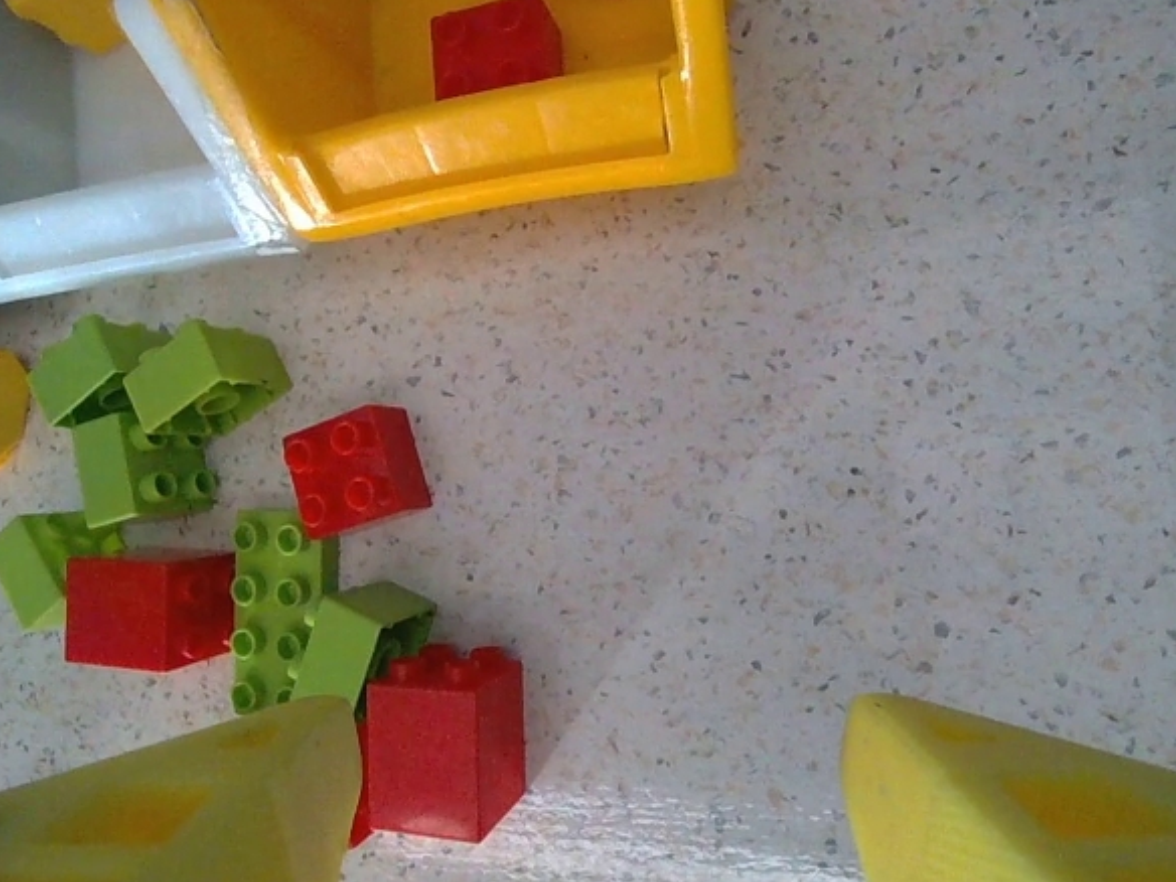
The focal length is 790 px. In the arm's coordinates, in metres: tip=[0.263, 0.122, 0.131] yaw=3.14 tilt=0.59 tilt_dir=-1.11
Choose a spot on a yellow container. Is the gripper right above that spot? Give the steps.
Yellow container: at (504, 143)
Where the gripper would land: (728, 599)
Error right in the picture ≈ -0.045 m
Error up in the picture ≈ 0.113 m
Picture right, in the arm's axes = (cos(yaw), sin(yaw)) = (cos(3.14), sin(3.14)) = (-1.000, 0.002)
Picture up, in the arm's axes = (-sin(yaw), cos(yaw)) = (-0.002, -1.000)
Move = error right × picture right + error up × picture up = -0.045 × (-1.000, 0.002) + 0.113 × (-0.002, -1.000) = (0.045, -0.113) m
Target = tip + move = (0.263, 0.122) + (0.045, -0.113) = (0.308, 0.009) m
Length of the move = √(0.045² + (-0.113)²) = 0.122 m
Lined up (within 0.02 m)? 0.122 ≥ 0.02, so no
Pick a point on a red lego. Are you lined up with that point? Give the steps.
Red lego: at (498, 43)
Where the gripper would land: (728, 599)
Error right in the picture ≈ -0.053 m
Error up in the picture ≈ 0.148 m
Picture right, in the arm's axes = (cos(yaw), sin(yaw)) = (cos(3.14), sin(3.14)) = (-1.000, 0.002)
Picture up, in the arm's axes = (-sin(yaw), cos(yaw)) = (-0.002, -1.000)
Move = error right × picture right + error up × picture up = -0.053 × (-1.000, 0.002) + 0.148 × (-0.002, -1.000) = (0.053, -0.148) m
Target = tip + move = (0.263, 0.122) + (0.053, -0.148) = (0.316, -0.026) m
Length of the move = √(0.053² + (-0.148)²) = 0.157 m
Lined up (within 0.02 m)? 0.157 ≥ 0.02, so no
